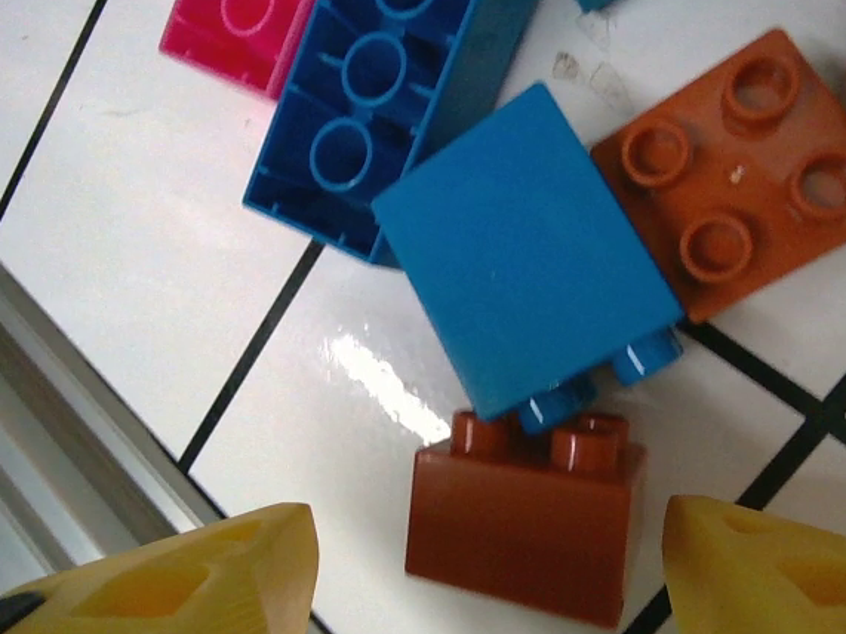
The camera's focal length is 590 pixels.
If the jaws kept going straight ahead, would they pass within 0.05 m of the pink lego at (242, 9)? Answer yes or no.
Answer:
no
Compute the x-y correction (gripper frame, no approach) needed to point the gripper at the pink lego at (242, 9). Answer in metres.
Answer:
Move 0.049 m to the left and 0.075 m up.
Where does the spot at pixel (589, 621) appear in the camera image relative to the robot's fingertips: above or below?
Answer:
In the camera image, the spot at pixel (589, 621) is below the robot's fingertips.
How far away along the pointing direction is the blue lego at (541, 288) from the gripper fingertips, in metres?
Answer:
Still 0.008 m.
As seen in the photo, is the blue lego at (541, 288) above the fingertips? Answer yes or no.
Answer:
Yes.
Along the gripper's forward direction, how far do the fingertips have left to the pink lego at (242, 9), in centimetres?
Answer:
About 6.3 cm.
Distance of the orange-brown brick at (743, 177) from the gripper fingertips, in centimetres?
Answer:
6.6 cm, roughly.
